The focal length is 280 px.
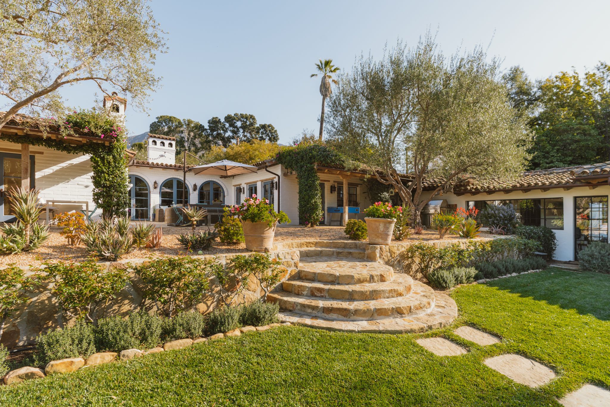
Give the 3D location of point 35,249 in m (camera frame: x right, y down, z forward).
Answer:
(-4.28, 0.73, 4.38)

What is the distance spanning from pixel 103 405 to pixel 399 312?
374cm

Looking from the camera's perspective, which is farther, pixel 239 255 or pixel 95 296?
pixel 239 255

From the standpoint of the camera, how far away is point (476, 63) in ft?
25.5

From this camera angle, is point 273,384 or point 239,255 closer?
point 273,384

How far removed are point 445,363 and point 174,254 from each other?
4.20 metres

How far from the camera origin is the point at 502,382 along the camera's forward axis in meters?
2.81

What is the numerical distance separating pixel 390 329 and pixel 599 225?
406 inches

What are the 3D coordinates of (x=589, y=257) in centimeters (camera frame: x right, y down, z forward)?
(846, 160, 821)

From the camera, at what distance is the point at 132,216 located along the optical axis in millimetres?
14305

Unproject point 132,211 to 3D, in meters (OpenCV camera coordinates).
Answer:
(-8.97, 0.41, 14.40)

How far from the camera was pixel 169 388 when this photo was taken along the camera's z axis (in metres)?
2.53

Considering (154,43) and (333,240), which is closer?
(154,43)

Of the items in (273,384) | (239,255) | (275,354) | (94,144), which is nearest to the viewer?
(273,384)

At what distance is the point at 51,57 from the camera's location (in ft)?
14.5

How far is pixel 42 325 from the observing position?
3.39m

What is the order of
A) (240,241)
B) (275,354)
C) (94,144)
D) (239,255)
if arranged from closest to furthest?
(275,354)
(239,255)
(240,241)
(94,144)

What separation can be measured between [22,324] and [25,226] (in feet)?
6.23

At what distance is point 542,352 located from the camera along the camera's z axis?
345 cm

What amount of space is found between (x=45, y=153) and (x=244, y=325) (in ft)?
28.5

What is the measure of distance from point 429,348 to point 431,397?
40.7 inches

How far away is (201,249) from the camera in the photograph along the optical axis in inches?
203

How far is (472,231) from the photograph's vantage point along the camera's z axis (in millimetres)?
8461
